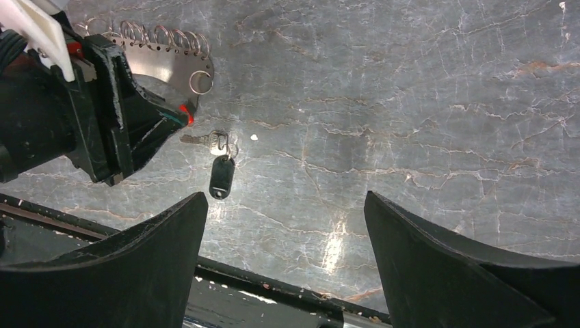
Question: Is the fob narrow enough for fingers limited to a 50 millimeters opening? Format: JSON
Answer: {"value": true}

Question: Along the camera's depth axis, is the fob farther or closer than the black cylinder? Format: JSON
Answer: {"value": "farther"}

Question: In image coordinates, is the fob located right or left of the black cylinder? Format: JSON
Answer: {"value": "right"}

